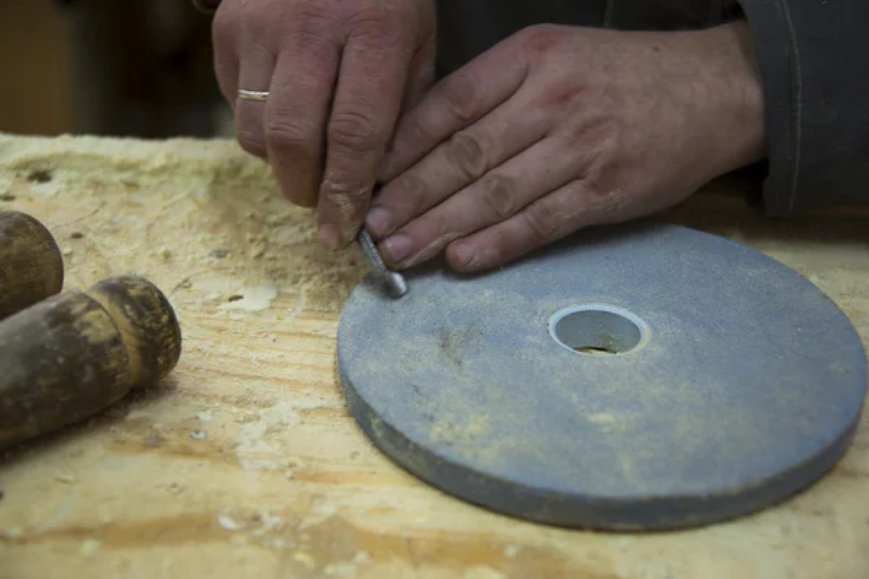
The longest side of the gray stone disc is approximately 18.9 cm.
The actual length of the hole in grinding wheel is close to 4.0 cm.
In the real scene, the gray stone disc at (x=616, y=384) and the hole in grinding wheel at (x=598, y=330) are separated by 5.9 cm, point to point.
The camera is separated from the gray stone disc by 46.1 cm.
